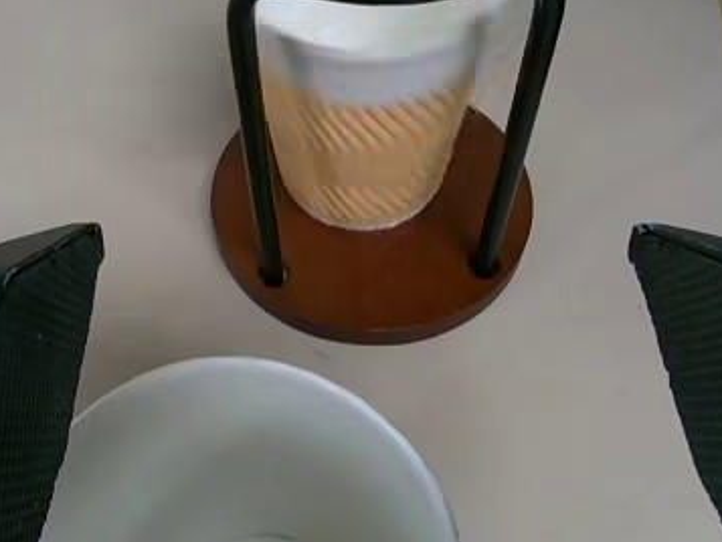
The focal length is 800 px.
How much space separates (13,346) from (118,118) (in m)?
0.228

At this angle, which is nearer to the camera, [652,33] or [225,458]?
[225,458]

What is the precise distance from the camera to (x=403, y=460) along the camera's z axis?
14.3 centimetres

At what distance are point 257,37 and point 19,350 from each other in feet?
0.408

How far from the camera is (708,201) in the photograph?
276mm

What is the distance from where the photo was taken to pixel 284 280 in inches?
9.63

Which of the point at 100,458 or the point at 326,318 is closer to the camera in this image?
the point at 100,458

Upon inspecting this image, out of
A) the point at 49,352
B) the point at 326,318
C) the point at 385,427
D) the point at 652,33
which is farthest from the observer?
the point at 652,33

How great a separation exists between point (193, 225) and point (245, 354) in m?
0.050

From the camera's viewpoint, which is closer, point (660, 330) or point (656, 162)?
point (660, 330)

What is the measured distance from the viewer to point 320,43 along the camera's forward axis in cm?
17.6

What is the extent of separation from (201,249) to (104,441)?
11.7cm

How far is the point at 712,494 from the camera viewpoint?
0.094 meters

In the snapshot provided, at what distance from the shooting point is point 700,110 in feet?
0.976

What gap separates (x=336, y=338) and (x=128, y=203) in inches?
3.40

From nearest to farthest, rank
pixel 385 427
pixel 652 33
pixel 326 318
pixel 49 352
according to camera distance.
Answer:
pixel 49 352, pixel 385 427, pixel 326 318, pixel 652 33

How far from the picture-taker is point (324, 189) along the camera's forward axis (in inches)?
9.11

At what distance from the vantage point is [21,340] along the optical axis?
0.075m

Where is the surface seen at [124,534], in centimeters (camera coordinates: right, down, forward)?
(-5.0, 5.6, 17.0)

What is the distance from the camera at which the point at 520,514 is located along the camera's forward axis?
22.1 centimetres

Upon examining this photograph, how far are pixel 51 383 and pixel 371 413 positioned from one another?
7.2 cm

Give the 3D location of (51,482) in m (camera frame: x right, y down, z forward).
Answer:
(-0.034, 0.023, 0.086)

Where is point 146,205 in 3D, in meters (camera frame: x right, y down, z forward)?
(-0.073, -0.022, 0.266)
